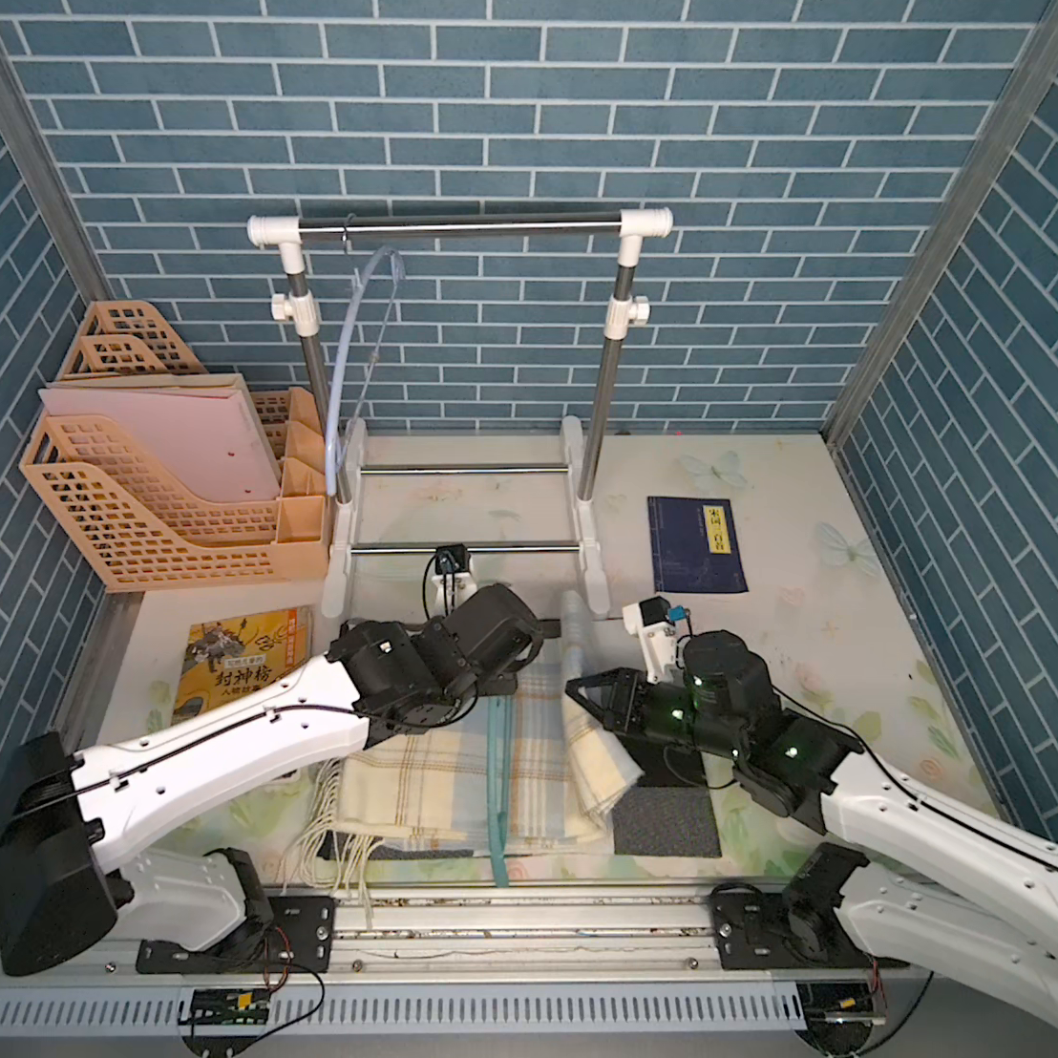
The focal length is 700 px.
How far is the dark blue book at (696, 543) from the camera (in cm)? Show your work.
Edge pixels: (650, 543), (741, 543)
Real span: about 13.7 cm
Span in pixels = 741 - 650 = 91 px
Distance from the camera = focal length * real span / span in pixels = 700 * 13.7 / 91 = 105.4 cm
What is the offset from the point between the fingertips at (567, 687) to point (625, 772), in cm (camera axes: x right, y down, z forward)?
5.7, 8.1, -4.0
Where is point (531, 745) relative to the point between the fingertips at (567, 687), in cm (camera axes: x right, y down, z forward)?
-3.5, 9.1, 7.2
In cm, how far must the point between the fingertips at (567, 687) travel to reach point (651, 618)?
12.6
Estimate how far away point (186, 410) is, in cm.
86.9
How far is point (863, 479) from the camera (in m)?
1.20
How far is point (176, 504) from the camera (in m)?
1.01
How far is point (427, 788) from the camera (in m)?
0.82
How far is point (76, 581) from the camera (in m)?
1.00
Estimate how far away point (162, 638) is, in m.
0.99
